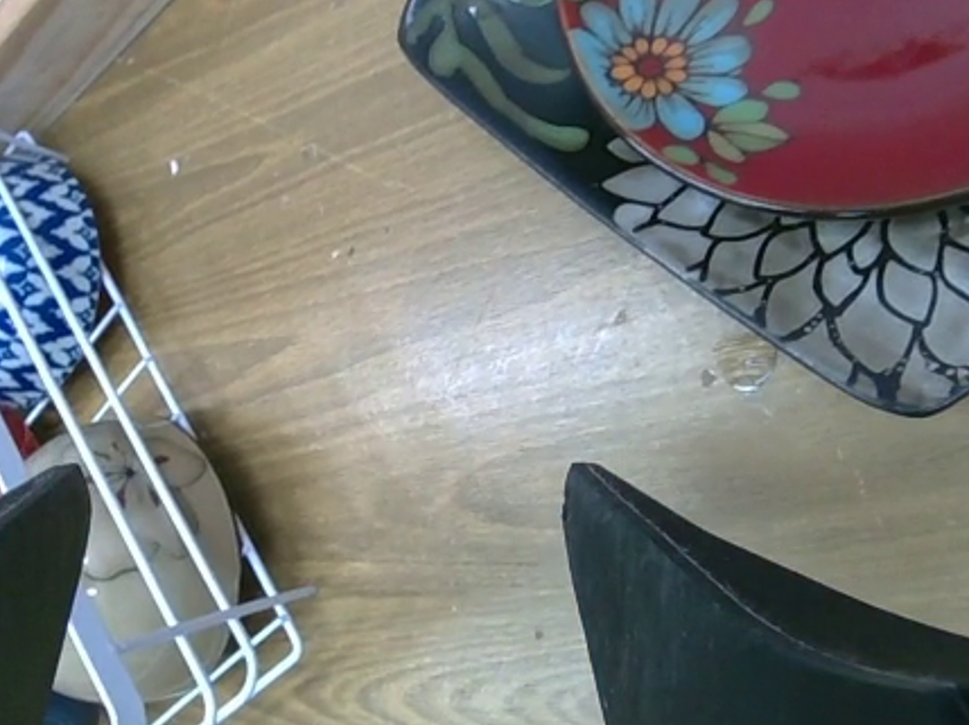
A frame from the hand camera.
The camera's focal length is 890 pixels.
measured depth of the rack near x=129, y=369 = 393 mm
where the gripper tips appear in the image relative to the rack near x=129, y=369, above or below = below
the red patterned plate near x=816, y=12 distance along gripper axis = 124 mm
